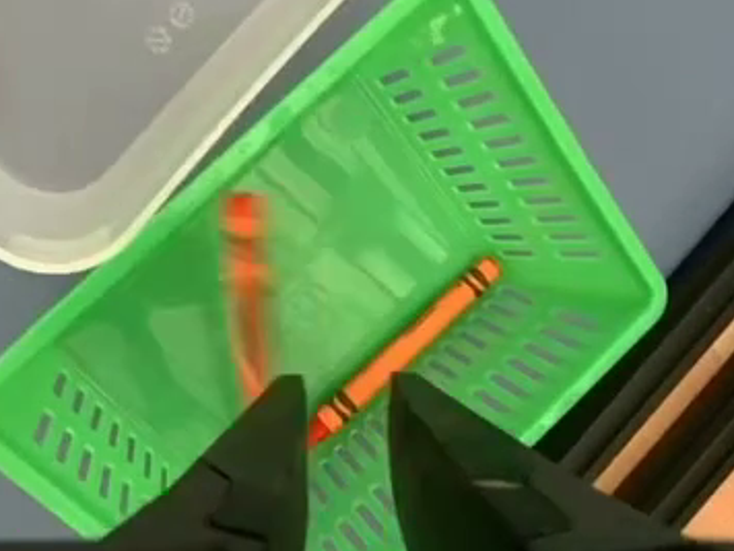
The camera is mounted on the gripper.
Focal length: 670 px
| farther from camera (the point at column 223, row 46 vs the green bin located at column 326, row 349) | the green bin located at column 326, row 349 |
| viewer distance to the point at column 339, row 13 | 20.4 centimetres |
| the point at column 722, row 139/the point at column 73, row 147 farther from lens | the point at column 722, row 139 |
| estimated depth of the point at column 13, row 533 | 19.0 centimetres |
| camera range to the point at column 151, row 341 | 19.7 centimetres |
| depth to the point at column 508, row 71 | 16.9 centimetres |
